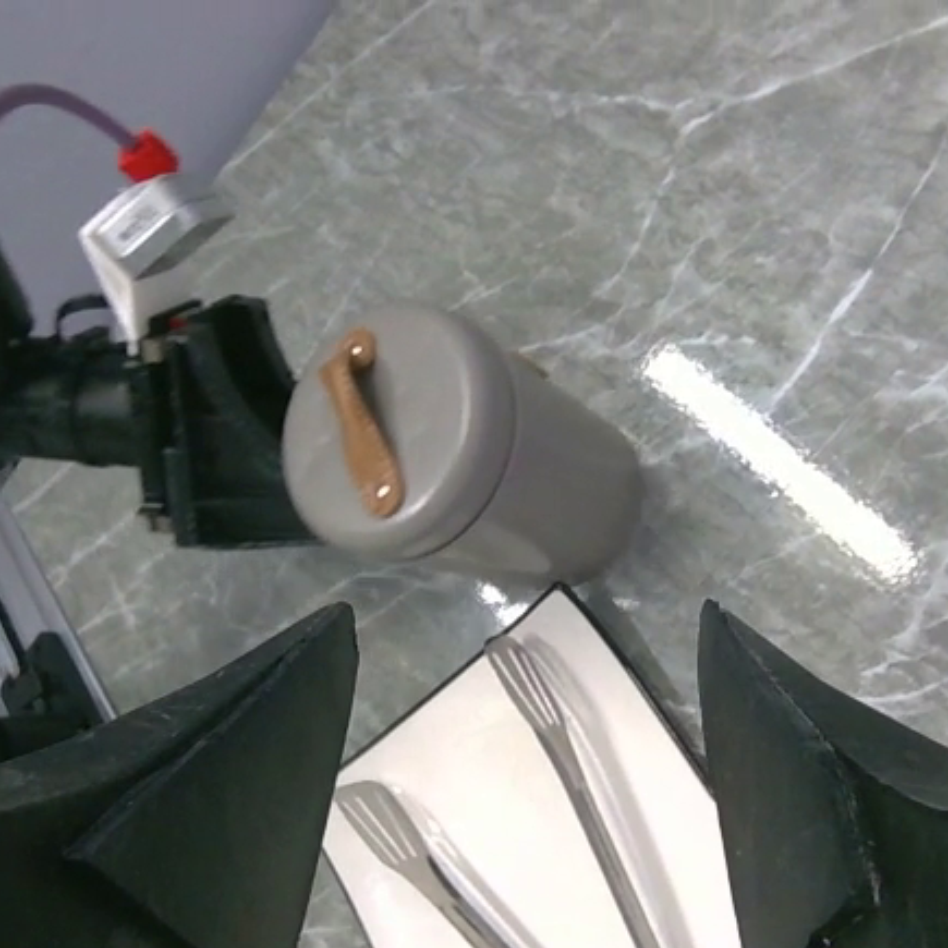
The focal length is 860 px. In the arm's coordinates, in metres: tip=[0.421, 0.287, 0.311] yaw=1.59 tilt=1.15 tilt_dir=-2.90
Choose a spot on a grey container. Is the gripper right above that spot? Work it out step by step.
Grey container: pixel (519, 480)
Going straight down, the gripper lands at: (821, 679)
Error right in the picture ≈ -0.090 m
Error up in the picture ≈ 0.075 m
Picture right, in the arm's axes = (cos(yaw), sin(yaw)) = (cos(1.59), sin(1.59)) = (-0.019, 1.000)
Picture up, in the arm's axes = (-sin(yaw), cos(yaw)) = (-1.000, -0.019)
Move = error right * picture right + error up * picture up = -0.090 * (-0.019, 1.000) + 0.075 * (-1.000, -0.019) = (-0.073, -0.091) m
Goal = tip + move = (0.421, 0.287) + (-0.073, -0.091) = (0.348, 0.196) m
Length of the move = sqrt((-0.073)^2 + (-0.091)^2) = 0.117 m
Lined up (within 0.02 m)? 0.117 >= 0.02, so no
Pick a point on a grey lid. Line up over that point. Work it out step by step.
Grey lid: pixel (436, 386)
Going straight down, the gripper lands at: (821, 679)
Error right in the picture ≈ -0.104 m
Error up in the picture ≈ 0.103 m
Picture right, in the arm's axes = (cos(yaw), sin(yaw)) = (cos(1.59), sin(1.59)) = (-0.019, 1.000)
Picture up, in the arm's axes = (-sin(yaw), cos(yaw)) = (-1.000, -0.019)
Move = error right * picture right + error up * picture up = -0.104 * (-0.019, 1.000) + 0.103 * (-1.000, -0.019) = (-0.101, -0.106) m
Goal = tip + move = (0.421, 0.287) + (-0.101, -0.106) = (0.320, 0.181) m
Length of the move = sqrt((-0.101)^2 + (-0.106)^2) = 0.146 m
Lined up already (within 0.02 m)? 0.146 >= 0.02, so no
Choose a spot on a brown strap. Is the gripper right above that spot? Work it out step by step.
Brown strap: pixel (373, 469)
Going straight down, the gripper lands at: (821, 679)
Error right in the picture ≈ -0.131 m
Error up in the picture ≈ 0.074 m
Picture right, in the arm's axes = (cos(yaw), sin(yaw)) = (cos(1.59), sin(1.59)) = (-0.019, 1.000)
Picture up, in the arm's axes = (-sin(yaw), cos(yaw)) = (-1.000, -0.019)
Move = error right * picture right + error up * picture up = -0.131 * (-0.019, 1.000) + 0.074 * (-1.000, -0.019) = (-0.072, -0.132) m
Goal = tip + move = (0.421, 0.287) + (-0.072, -0.132) = (0.349, 0.155) m
Length of the move = sqrt((-0.072)^2 + (-0.132)^2) = 0.150 m
Lined up (within 0.02 m)? 0.150 >= 0.02, so no
